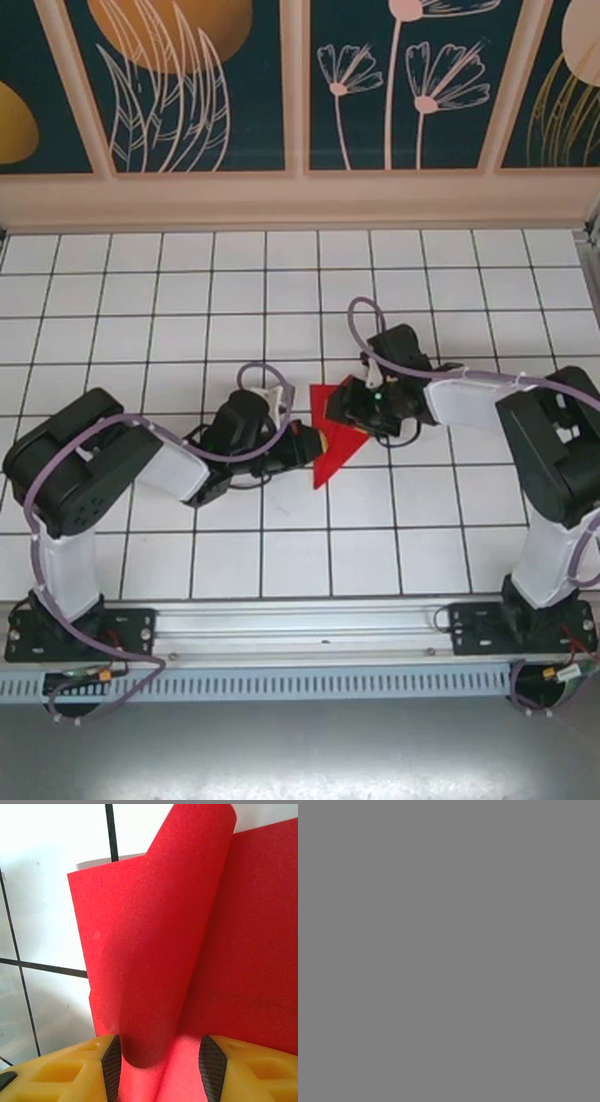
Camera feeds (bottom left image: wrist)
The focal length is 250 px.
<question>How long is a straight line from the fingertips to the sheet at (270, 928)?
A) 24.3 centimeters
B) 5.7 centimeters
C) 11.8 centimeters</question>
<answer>B</answer>
